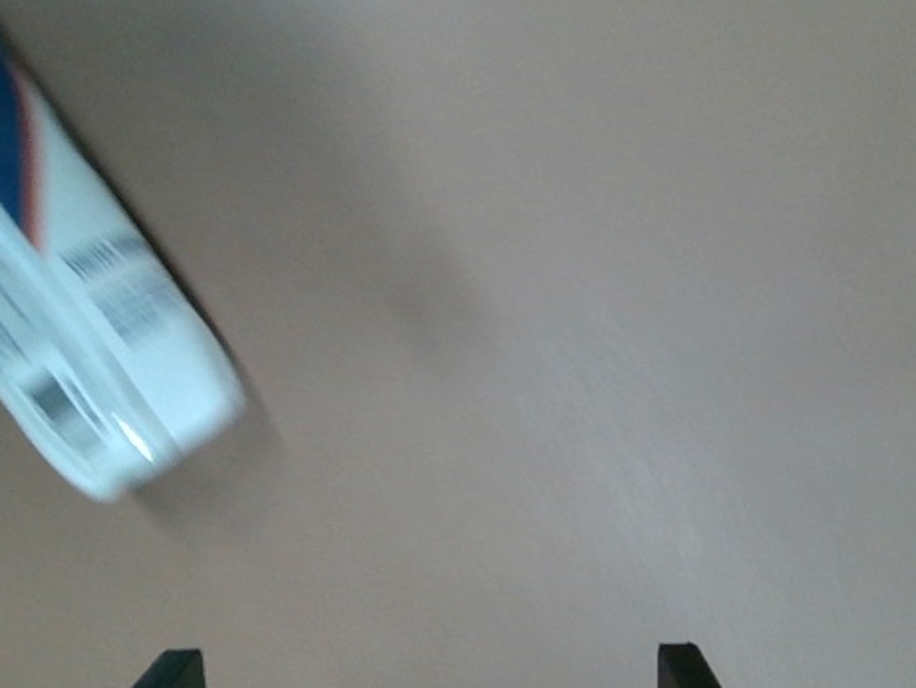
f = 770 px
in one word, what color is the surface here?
gray

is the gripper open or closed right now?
the gripper is open, with its two fingers spread well apart.

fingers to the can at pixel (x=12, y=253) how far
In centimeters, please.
That's about 19.7 cm.

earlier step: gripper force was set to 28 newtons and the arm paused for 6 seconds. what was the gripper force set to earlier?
28 newtons

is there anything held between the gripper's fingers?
no, there's nothing between the fingers.

